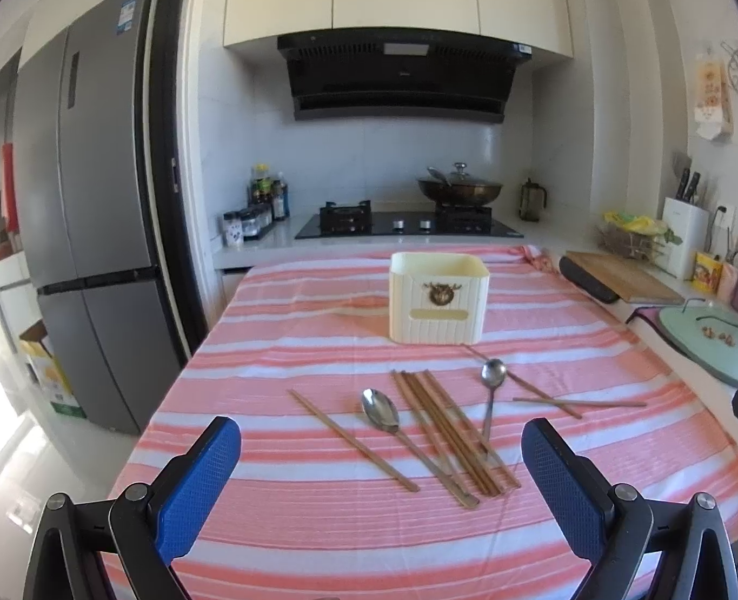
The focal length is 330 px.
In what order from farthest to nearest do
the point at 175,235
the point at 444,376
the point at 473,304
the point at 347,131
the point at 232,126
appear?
1. the point at 347,131
2. the point at 232,126
3. the point at 175,235
4. the point at 473,304
5. the point at 444,376

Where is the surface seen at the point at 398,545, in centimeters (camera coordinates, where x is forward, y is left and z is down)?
(23.6, -2.5, 21.5)

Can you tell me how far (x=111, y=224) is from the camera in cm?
81.6

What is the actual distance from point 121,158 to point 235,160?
449 millimetres

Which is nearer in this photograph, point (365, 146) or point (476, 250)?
point (476, 250)

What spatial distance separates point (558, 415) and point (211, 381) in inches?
19.96

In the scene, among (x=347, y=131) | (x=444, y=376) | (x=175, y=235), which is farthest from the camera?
(x=347, y=131)

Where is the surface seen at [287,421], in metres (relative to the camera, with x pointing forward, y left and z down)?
(0.392, 0.104, 0.151)

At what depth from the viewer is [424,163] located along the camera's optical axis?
1.37 metres

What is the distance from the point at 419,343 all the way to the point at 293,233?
713 millimetres

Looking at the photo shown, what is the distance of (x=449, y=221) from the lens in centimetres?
113.4

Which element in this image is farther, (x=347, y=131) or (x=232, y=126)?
(x=347, y=131)

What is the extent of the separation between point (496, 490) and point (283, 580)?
0.22 metres

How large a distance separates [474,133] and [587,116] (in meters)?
0.55

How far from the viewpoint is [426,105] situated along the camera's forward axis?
1191mm

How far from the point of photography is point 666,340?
0.41 m

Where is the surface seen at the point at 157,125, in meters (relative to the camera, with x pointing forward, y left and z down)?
(0.690, 0.580, -0.489)

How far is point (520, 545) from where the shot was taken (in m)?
0.22

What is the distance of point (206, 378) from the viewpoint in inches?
18.61

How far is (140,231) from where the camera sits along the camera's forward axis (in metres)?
0.83

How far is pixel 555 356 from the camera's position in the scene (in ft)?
1.62

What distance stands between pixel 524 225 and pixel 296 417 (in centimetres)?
117.6

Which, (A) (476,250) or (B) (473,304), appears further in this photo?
(A) (476,250)
